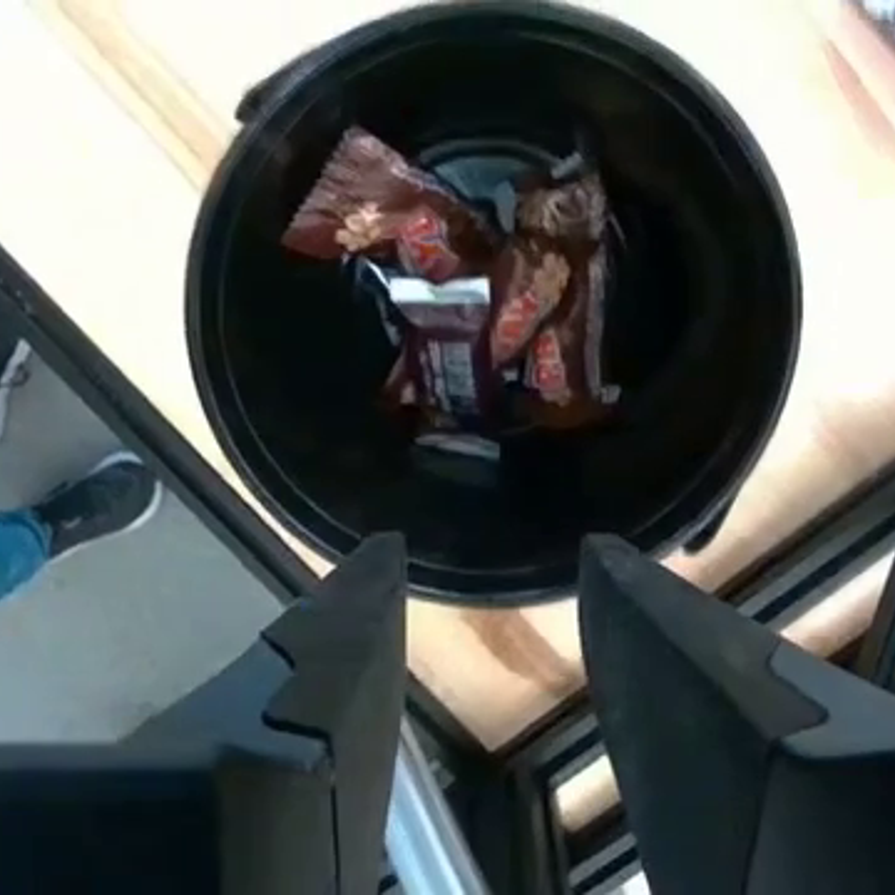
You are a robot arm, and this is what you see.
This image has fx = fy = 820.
Operator: Does the black bucket at 493,85 fall inside a 33 centimeters radius around the gripper's fingertips? Return JSON.
Robot: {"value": true}
Operator: Is the dark brown candy bar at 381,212 farther than 10 centimeters from the gripper's fingertips by straight-line distance? Return JSON.
Robot: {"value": true}
